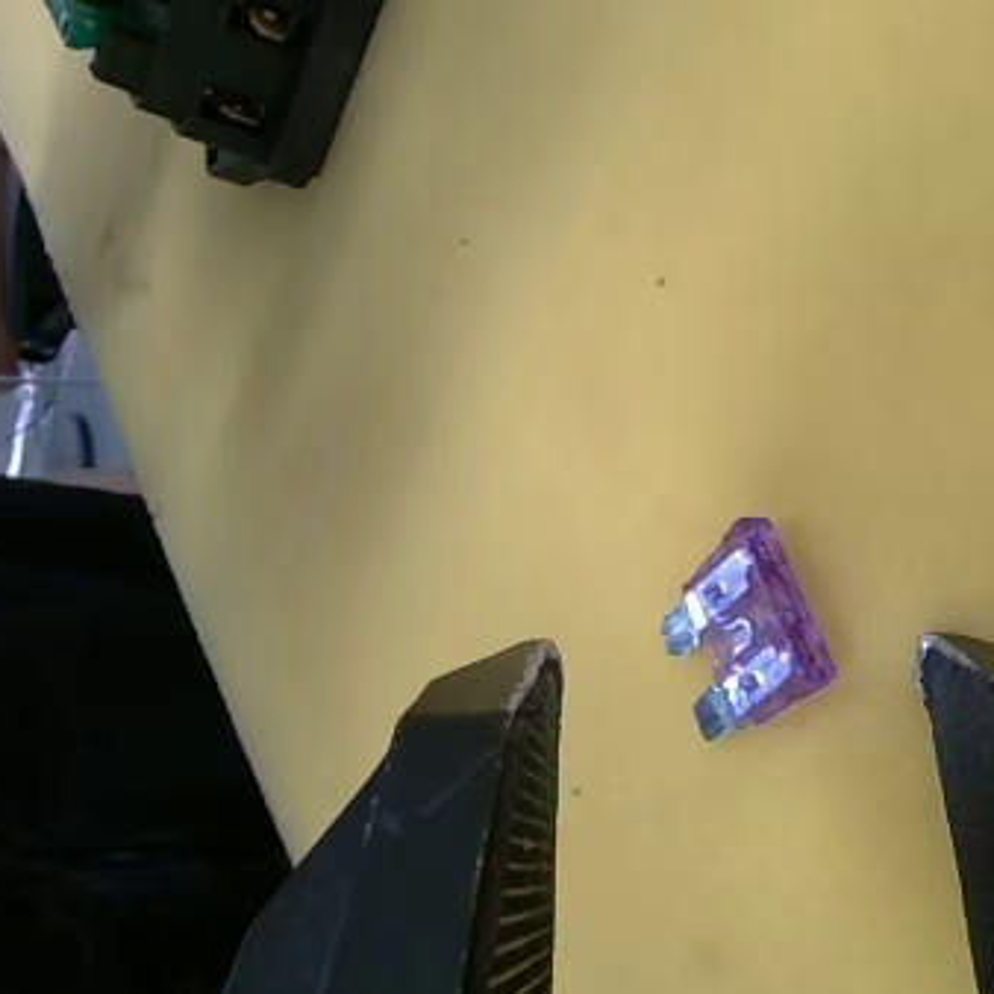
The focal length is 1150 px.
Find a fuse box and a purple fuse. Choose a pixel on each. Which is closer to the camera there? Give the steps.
Fuse box: at (248, 16), depth ≈ 17.5 cm
Purple fuse: at (748, 636), depth ≈ 11.3 cm
Compare the depths: 11.3 < 17.5
Answer: purple fuse
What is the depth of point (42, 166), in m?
0.363
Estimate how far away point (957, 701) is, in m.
0.092
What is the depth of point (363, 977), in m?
0.060
